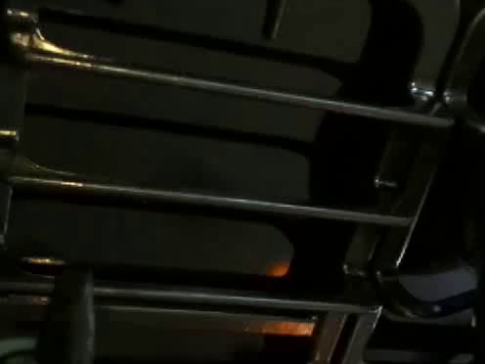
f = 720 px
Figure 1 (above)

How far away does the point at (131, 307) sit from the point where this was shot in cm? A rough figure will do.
I'd estimate 36 cm.
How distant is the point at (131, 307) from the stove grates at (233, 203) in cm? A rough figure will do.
About 8 cm apart.
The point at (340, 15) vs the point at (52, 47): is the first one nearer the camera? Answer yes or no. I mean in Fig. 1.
No.
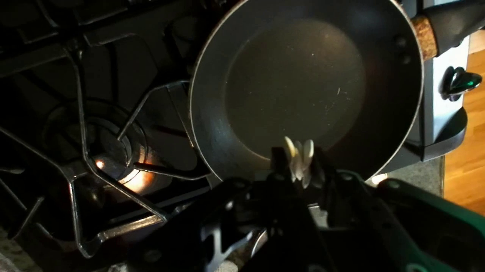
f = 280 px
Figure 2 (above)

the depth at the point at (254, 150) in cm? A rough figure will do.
Maybe 29 cm.
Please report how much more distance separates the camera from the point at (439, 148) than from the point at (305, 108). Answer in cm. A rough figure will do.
The point at (439, 148) sits 11 cm further back.
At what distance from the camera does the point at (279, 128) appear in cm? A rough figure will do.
Maybe 28 cm.
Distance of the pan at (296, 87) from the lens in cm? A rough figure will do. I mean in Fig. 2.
26 cm, roughly.
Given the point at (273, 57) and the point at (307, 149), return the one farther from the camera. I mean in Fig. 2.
The more distant is the point at (273, 57).
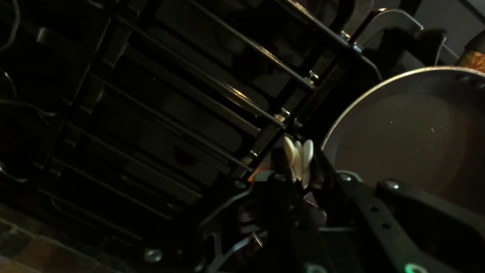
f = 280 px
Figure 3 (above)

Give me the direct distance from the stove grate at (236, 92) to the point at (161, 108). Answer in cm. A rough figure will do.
Just about 10 cm.
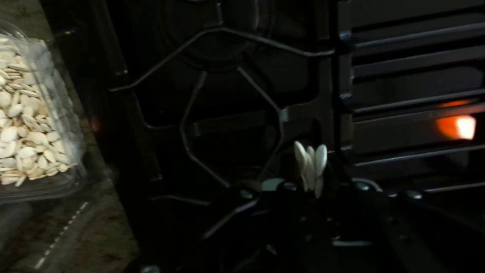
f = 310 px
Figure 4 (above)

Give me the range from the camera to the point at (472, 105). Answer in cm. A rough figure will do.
About 34 cm from the camera.
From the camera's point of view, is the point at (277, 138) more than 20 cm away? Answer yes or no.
Yes.
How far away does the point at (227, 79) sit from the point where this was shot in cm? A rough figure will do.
That's 33 cm.
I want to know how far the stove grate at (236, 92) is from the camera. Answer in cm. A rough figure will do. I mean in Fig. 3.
Maybe 31 cm.
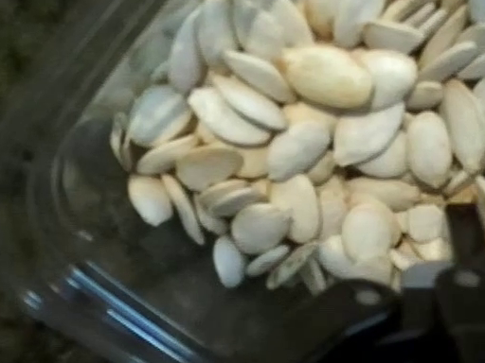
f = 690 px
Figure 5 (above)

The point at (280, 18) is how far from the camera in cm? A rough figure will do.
15 cm, roughly.
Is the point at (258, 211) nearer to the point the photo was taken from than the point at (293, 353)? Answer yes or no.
No.
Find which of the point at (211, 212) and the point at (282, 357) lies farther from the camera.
The point at (211, 212) is further away.
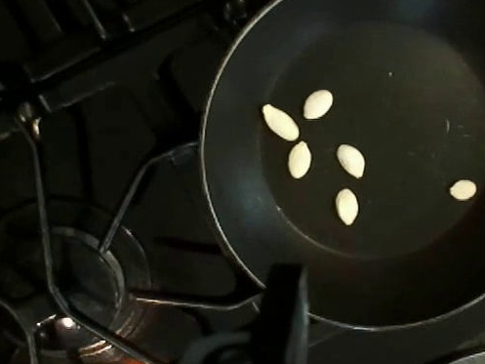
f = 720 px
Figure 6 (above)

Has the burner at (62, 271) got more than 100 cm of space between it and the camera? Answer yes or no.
No.
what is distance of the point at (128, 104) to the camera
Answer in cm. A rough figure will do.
Estimated at 46 cm.
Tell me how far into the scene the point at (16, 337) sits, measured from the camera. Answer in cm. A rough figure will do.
That's 50 cm.
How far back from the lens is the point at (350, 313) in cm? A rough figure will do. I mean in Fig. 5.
Roughly 11 cm from the viewpoint.
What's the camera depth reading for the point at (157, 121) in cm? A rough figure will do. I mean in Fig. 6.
45 cm or so.
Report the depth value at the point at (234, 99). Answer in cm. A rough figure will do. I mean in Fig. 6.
Close to 39 cm.
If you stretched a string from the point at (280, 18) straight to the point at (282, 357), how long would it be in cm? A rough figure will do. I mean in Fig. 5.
roughly 7 cm
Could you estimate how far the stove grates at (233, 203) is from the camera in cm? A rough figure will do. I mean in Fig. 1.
Depth: 33 cm.
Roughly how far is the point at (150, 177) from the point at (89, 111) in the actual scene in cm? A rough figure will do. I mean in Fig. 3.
Around 11 cm.
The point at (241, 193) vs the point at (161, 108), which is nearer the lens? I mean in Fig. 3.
The point at (241, 193) is closest.
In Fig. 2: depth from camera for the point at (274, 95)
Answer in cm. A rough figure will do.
Somewhere near 26 cm.
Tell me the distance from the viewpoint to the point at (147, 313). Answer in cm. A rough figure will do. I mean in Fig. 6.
Roughly 49 cm from the viewpoint.
